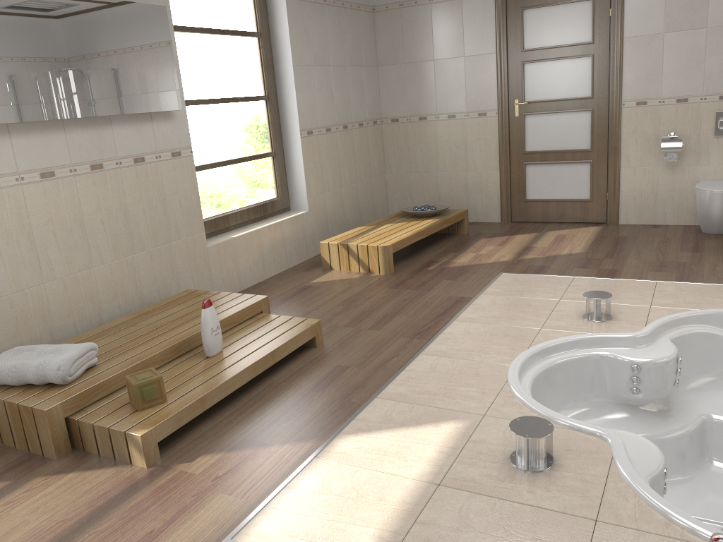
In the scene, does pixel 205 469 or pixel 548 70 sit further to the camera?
pixel 548 70

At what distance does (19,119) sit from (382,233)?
9.09 feet

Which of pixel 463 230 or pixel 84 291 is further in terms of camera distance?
pixel 463 230

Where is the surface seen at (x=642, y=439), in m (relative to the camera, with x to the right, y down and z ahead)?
(1.05, 0.63, 2.35)

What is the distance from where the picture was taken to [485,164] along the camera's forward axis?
6013 millimetres

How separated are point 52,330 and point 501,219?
13.7 feet

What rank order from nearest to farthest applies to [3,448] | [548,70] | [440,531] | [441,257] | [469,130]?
[440,531], [3,448], [441,257], [548,70], [469,130]

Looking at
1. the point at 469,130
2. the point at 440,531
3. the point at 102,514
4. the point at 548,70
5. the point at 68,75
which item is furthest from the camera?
the point at 469,130

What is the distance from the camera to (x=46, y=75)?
3.06 m

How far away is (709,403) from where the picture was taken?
323 centimetres

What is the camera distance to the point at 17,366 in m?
2.63

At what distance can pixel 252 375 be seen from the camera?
9.48 ft

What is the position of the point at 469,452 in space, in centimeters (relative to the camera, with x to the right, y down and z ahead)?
(39, 66, 227)

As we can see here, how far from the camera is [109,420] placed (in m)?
2.45

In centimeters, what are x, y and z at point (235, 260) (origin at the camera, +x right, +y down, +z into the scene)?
(-90, -8, 450)

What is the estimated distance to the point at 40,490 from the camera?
7.45ft

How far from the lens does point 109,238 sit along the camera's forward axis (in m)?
3.53

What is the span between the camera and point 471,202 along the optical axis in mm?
6181

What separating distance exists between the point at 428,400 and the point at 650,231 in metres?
3.43

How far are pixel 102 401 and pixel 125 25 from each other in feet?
6.83

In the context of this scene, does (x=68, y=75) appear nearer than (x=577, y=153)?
Yes

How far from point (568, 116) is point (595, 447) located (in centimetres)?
402

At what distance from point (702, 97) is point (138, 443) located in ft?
16.1
